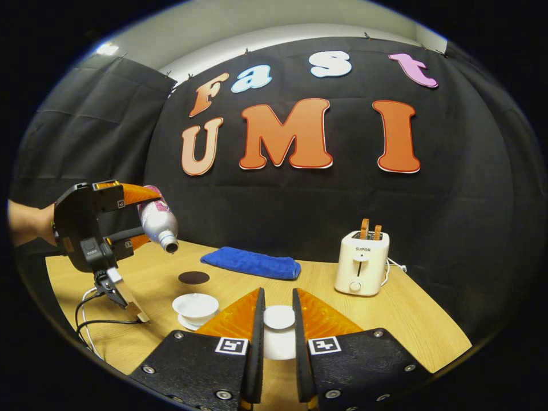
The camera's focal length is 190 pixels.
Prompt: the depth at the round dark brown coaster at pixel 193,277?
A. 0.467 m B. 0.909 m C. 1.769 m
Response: A. 0.467 m

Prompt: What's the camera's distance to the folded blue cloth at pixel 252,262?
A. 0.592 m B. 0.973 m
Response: A. 0.592 m

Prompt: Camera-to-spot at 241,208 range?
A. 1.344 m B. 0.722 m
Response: B. 0.722 m

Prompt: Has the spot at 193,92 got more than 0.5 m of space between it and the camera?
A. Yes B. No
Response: A. Yes

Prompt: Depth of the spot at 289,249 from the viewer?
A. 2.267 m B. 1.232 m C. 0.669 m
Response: C. 0.669 m

